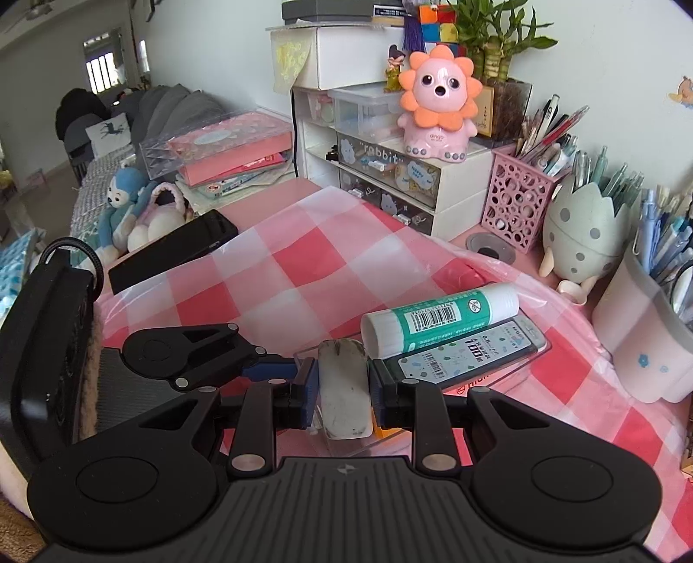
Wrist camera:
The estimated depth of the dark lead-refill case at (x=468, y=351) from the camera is 184mm.
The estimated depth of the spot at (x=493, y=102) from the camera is 252mm.
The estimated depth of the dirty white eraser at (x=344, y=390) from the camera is 136mm.
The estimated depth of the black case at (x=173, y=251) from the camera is 328mm.
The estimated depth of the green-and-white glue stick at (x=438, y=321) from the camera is 186mm.
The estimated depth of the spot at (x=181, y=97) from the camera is 1042mm.
